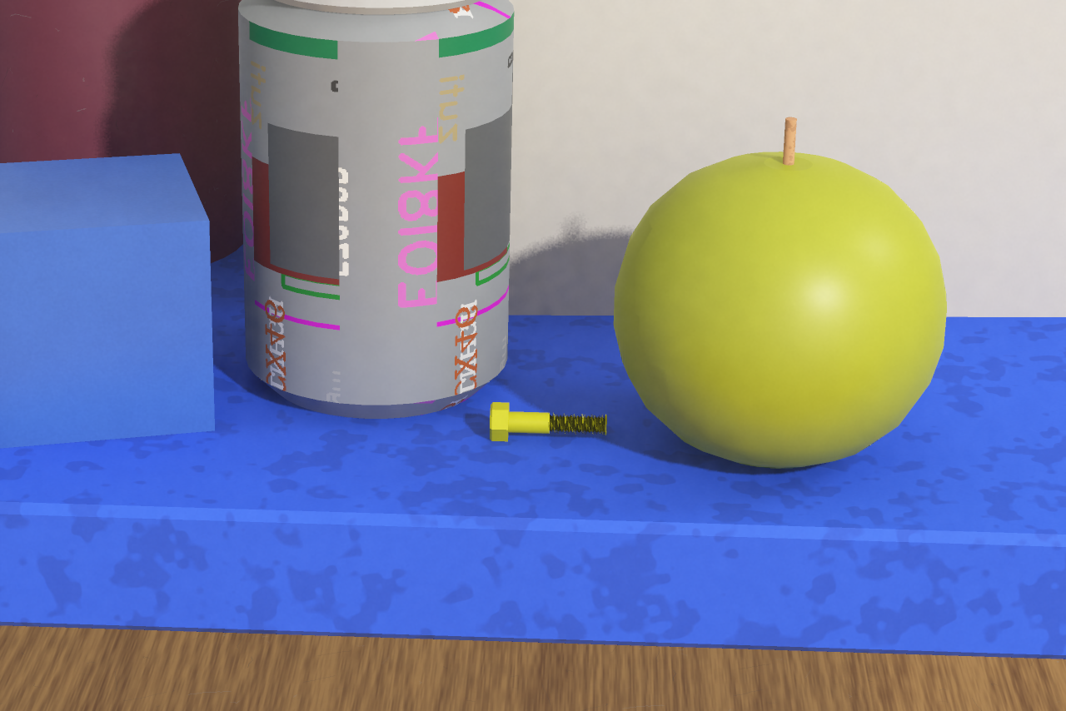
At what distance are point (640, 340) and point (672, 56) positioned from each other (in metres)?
0.110

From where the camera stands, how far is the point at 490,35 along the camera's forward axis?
56.7 cm

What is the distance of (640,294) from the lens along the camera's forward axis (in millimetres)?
550

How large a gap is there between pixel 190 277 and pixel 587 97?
0.402ft

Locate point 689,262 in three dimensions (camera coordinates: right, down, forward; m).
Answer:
(0.033, -0.020, 0.540)

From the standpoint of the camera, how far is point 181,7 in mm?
657

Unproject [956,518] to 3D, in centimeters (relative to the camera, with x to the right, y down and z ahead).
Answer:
(9.1, 3.5, 54.8)

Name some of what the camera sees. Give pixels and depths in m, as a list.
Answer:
- bolt [539, 422]: 0.579 m

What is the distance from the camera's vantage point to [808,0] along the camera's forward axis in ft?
2.065

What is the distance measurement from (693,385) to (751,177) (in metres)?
0.047

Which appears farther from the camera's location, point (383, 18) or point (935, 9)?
point (935, 9)

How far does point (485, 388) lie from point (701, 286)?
3.55 inches

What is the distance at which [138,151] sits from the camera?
66.4cm

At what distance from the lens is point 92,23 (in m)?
0.649

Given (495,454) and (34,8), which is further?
(34,8)

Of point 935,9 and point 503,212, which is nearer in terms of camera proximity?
point 503,212

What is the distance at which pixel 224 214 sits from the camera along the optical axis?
27.12 inches

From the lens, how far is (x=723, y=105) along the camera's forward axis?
639 millimetres
